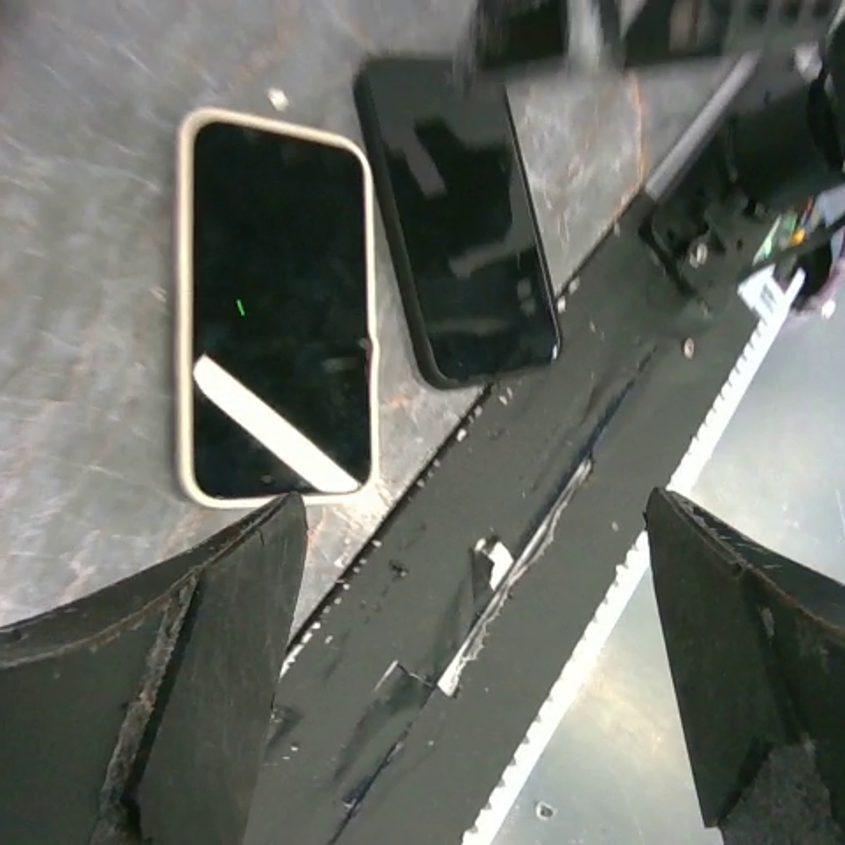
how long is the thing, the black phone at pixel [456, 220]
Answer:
14.9 centimeters
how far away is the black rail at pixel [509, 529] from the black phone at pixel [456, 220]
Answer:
14.3 centimeters
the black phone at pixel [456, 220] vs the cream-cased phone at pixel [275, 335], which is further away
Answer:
the black phone
